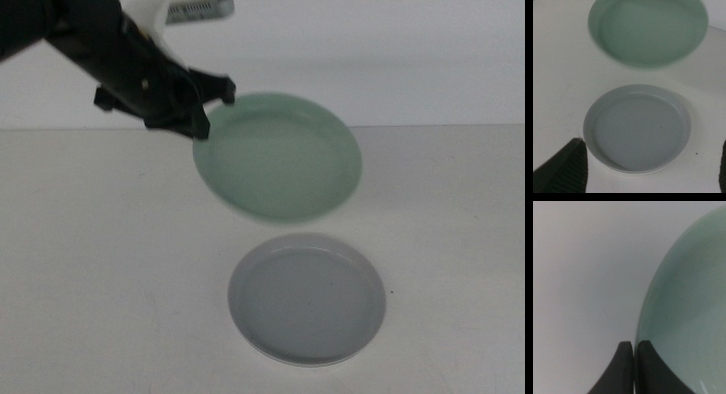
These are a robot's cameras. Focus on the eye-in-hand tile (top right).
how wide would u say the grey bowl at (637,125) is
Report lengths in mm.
Approximately 185mm.
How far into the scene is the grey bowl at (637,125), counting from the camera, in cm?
About 49.1cm.
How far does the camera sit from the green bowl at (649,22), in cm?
42.8cm or so.
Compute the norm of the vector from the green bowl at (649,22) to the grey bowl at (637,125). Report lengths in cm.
18.1cm or so.
